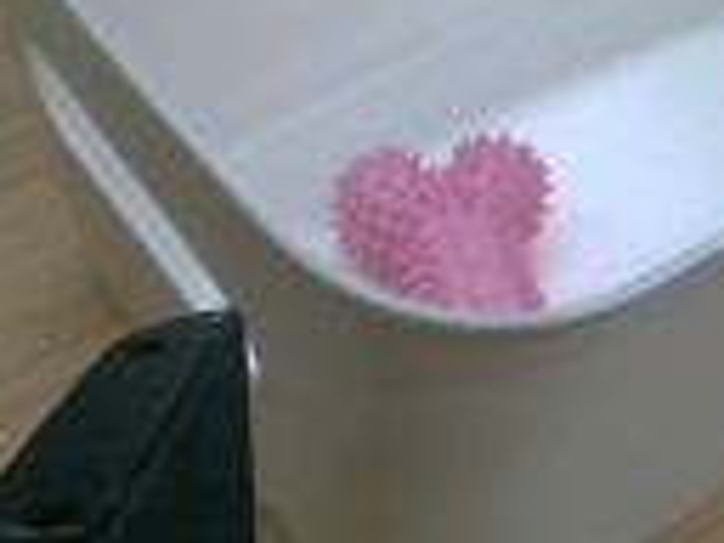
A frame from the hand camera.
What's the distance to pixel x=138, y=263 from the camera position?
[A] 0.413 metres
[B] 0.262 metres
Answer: [B] 0.262 metres
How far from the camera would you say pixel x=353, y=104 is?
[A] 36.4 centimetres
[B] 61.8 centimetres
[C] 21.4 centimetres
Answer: [A] 36.4 centimetres
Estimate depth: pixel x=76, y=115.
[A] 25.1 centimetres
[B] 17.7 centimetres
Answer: [A] 25.1 centimetres
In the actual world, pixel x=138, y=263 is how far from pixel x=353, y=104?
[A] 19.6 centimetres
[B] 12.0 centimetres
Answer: [B] 12.0 centimetres
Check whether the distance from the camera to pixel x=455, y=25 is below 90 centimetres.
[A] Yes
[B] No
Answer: [A] Yes
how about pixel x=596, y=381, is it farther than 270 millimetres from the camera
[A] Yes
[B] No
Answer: [B] No
